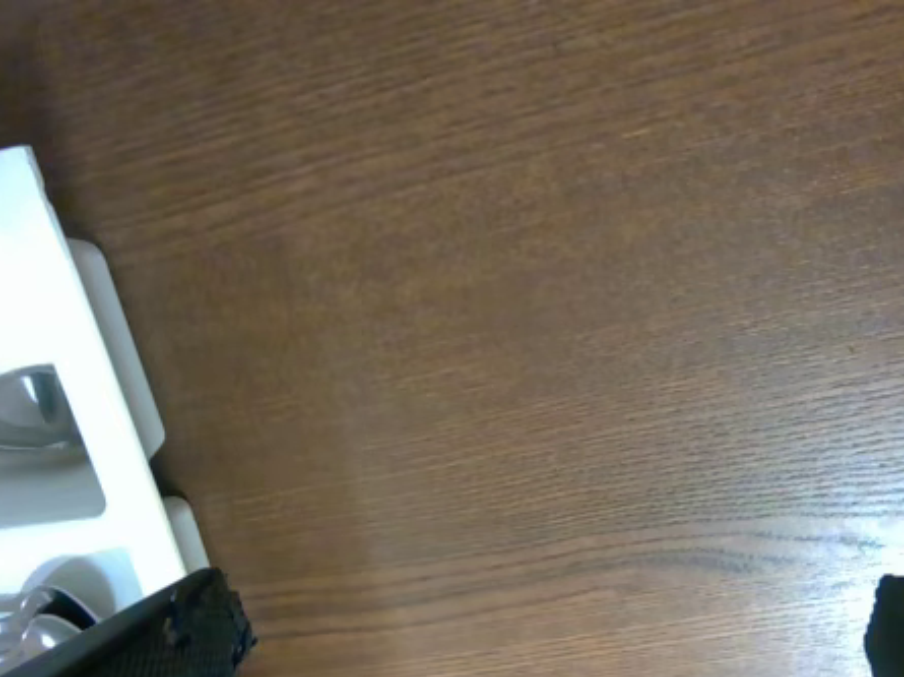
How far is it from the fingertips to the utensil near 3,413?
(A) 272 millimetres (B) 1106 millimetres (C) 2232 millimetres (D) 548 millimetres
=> (A)
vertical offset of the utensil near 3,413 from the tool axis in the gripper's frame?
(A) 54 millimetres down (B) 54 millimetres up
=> (A)
